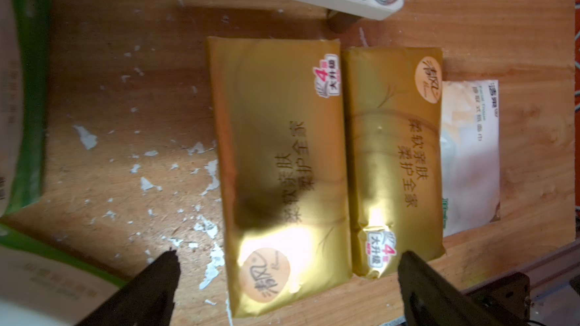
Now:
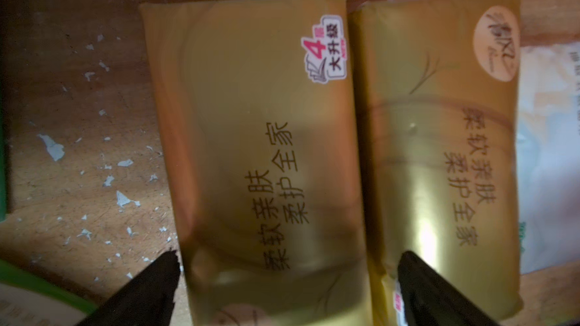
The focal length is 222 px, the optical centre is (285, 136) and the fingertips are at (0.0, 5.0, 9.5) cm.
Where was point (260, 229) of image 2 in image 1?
[283, 193]
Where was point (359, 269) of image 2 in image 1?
[345, 224]
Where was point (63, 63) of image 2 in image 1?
[103, 66]
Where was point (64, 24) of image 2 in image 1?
[107, 34]
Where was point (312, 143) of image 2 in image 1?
[318, 136]
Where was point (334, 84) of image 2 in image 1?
[332, 98]
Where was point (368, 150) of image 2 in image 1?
[351, 144]
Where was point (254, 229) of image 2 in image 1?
[278, 193]
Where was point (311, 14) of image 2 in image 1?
[319, 52]
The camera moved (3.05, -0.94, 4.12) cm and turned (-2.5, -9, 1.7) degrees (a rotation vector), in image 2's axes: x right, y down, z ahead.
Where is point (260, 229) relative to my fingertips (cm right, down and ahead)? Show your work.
Same point in image 1: (283, 193)
Lens distortion: small
Corrected for the turn = (283, 193) rotated by (2.5, 9, -1.7) degrees = (320, 183)
Disparity in x = 320 − 260 = 60 px
Pixels from centre = 320 − 285 = 35 px
Depth = (focal length × move right − pixels from centre × move ahead) / disparity = (222 × 3.05 − 35 × 4.12) / 60 = (677.1 − 144.2) / 60 = 532.9 / 60 = 8.9 cm
Right of the camera ≈ -1.0 cm
Down from the camera ≈ 3.5 cm
Offset = (right, down, depth) − fingertips = (-1.0, 3.5, 8.9) − (0.0, 5.0, 9.5) = (-1.0, -1.5, -0.6) cm
Is that point where the fingertips would close? maybe
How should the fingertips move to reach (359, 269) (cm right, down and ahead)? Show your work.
Same point in image 1: (345, 224)
Lens distortion: small
Corrected for the turn = (345, 224) rotated by (2.5, 9, -1.7) degrees = (386, 215)
Disparity in y = 215 − 269 = -54 px
Pixels from centre = 215 − 136 = 79 px
Depth = (focal length × move down − pixels from centre × move ahead) / disparity = (222 × (-0.94) − 79 × 4.12) / (-54) = (-208.68 − 325.48) / (-54) = -534.16 / (-54) = 9.9 cm
Right of the camera ≈ 3.3 cm
Down from the camera ≈ 5.6 cm
Offset = (right, down, depth) − fingertips = (3.3, 5.6, 9.9) − (0.0, 5.0, 9.5) = (3.3, 0.6, 0.4) cm
Is that point where the fingertips would close? maybe
